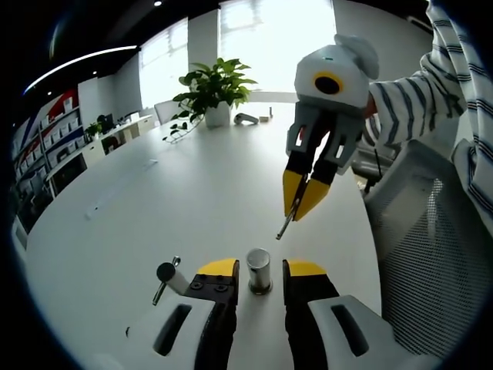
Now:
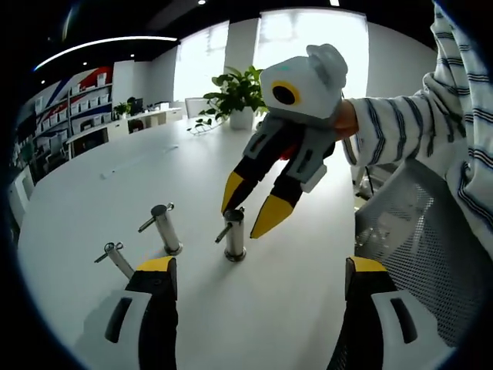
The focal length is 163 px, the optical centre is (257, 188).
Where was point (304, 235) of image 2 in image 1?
[321, 238]
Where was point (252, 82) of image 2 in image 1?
[222, 75]
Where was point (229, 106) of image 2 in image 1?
[203, 105]
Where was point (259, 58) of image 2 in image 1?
[223, 49]
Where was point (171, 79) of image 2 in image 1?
[137, 87]
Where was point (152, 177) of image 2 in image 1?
[139, 204]
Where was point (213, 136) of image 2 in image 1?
[191, 140]
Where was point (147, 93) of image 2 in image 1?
[115, 108]
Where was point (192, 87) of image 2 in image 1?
[159, 91]
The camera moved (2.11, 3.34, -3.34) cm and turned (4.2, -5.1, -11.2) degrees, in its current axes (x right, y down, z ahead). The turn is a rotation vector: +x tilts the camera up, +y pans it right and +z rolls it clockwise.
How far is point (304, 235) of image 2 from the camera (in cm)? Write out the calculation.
In image 1: (321, 238)
Lens distortion: too large to triangulate
Depth ≈ 22.8 cm
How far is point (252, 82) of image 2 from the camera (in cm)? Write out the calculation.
In image 1: (222, 75)
Lens distortion: too large to triangulate
Depth ≈ 73.0 cm
